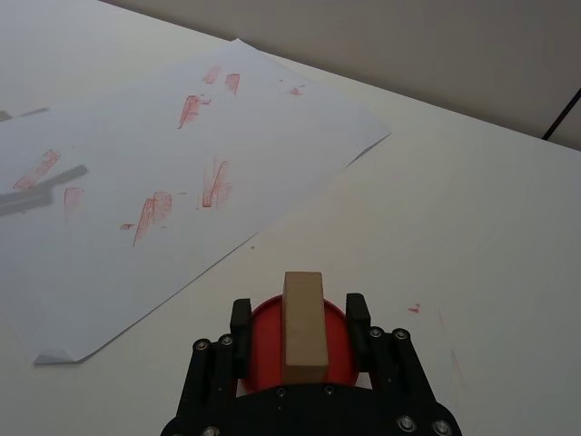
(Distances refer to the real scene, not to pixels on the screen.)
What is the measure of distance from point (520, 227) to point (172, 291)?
24.9 centimetres

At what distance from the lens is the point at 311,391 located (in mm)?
111

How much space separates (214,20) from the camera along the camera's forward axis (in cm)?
39.7

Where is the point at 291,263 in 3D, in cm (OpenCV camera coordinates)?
(0.0, 2.9, 23.0)

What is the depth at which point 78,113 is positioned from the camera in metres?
0.301

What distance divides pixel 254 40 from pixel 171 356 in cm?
34.2

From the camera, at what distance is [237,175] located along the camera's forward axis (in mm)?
273

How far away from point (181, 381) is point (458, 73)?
0.345 metres

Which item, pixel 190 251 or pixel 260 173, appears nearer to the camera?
pixel 190 251

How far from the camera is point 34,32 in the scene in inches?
14.63

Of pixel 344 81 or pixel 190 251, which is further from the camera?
pixel 344 81

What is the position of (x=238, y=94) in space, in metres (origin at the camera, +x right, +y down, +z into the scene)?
(-0.051, -0.117, 0.337)

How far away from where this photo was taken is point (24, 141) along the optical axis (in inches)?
10.92

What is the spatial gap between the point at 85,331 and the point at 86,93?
0.747 feet

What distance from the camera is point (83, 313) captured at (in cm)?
19.8

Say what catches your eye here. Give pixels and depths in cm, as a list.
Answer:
- tabletop (471, 208): 27.1 cm
- stamp (303, 325): 14.7 cm

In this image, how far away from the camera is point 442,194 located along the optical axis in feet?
0.909
